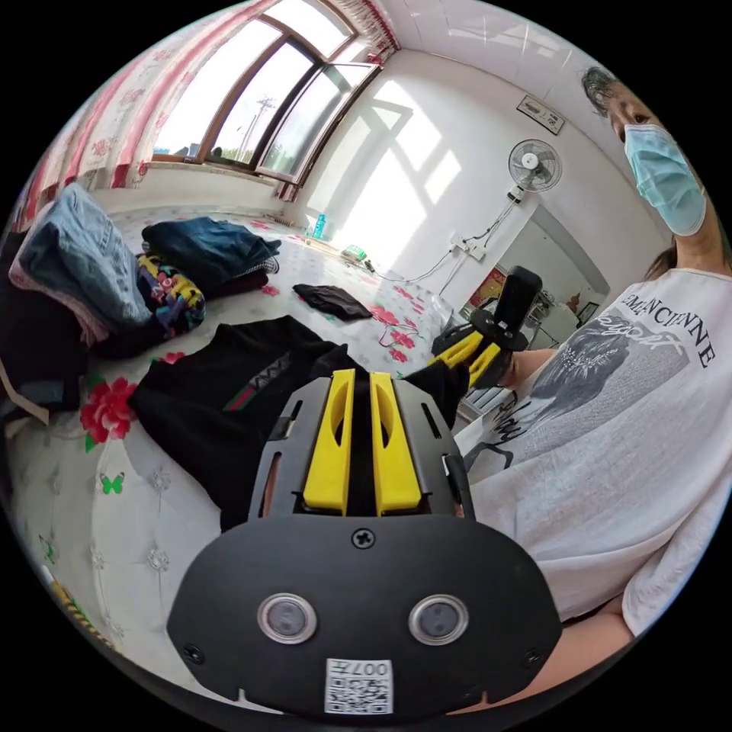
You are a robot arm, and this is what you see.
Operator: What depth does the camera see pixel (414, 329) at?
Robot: 46 inches
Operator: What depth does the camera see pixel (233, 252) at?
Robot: 19 inches
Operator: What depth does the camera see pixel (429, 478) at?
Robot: 3 inches
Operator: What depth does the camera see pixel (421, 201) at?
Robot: 60 inches
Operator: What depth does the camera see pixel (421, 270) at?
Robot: 73 inches
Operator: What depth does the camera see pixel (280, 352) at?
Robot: 20 inches
